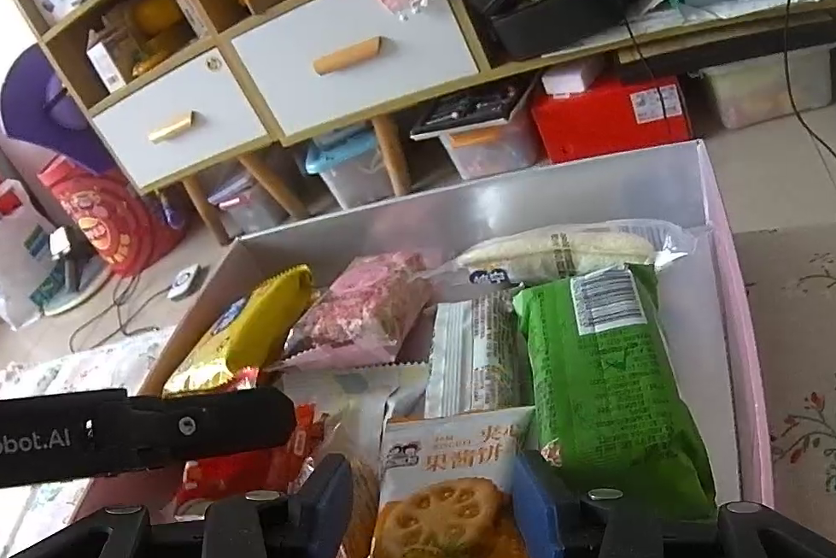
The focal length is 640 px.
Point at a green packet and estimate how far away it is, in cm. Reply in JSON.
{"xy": [612, 419], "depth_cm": 16.8}
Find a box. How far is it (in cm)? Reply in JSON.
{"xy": [751, 88], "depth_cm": 81.7}
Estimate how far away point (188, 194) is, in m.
1.319
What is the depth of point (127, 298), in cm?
135.5
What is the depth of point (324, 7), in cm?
86.5
